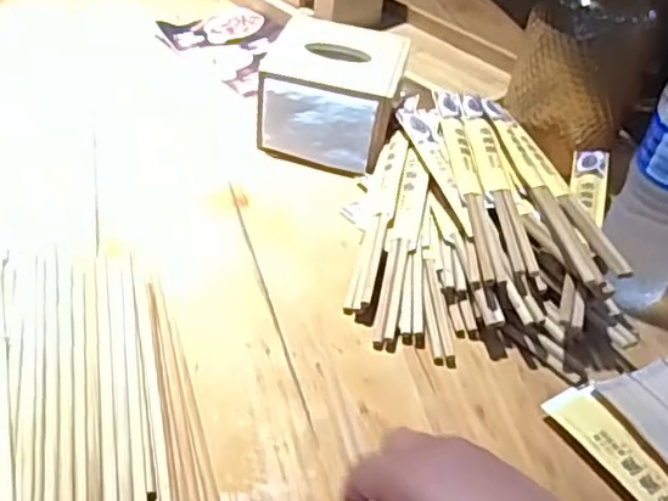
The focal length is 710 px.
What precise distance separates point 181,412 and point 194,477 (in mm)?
45

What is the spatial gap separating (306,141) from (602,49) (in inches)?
12.99

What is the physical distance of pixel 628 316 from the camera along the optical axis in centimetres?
55.5

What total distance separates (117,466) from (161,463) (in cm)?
2.5

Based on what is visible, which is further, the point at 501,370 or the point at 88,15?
the point at 88,15

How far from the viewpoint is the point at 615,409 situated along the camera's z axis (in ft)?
1.524

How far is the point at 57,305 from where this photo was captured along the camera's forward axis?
47.0cm

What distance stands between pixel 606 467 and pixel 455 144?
0.284 m

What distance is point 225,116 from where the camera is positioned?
0.712 m

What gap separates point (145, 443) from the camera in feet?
1.335

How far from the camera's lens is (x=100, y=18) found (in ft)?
2.838

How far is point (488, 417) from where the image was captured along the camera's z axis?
47.1 centimetres

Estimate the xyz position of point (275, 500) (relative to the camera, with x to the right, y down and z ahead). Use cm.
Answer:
(-3.4, 14.4, 40.8)

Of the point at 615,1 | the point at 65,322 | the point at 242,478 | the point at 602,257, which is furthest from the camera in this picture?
the point at 615,1

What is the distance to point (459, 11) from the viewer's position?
39.48 inches

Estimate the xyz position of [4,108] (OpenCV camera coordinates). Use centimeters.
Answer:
(-32.5, -14.0, 68.8)

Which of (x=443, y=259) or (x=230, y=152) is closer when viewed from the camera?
(x=443, y=259)

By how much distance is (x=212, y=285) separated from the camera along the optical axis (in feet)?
1.733

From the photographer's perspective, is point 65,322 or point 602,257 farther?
point 602,257

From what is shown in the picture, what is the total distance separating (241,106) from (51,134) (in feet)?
0.615

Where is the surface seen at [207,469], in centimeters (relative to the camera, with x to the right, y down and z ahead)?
(-7.4, 12.9, 41.6)

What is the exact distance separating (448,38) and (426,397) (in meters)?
0.549

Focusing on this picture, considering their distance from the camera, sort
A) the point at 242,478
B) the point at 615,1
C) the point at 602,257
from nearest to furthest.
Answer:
the point at 242,478 → the point at 602,257 → the point at 615,1
